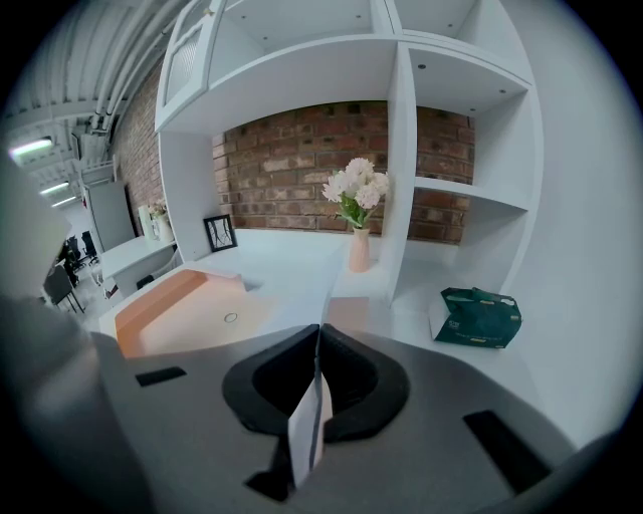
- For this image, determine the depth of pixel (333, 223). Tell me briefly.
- The z-distance from the camera to pixel (333, 223) is 23 in.
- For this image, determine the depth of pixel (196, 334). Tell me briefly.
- The z-distance from the camera to pixel (196, 334) is 9 in.
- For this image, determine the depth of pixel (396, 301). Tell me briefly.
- The z-distance from the camera to pixel (396, 301) is 12 in.
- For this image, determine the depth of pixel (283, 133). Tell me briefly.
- The z-distance from the camera to pixel (283, 133) is 19 in.
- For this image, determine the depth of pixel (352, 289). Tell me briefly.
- The z-distance from the camera to pixel (352, 289) is 15 in.
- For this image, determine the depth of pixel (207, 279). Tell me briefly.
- The z-distance from the camera to pixel (207, 279) is 16 in.
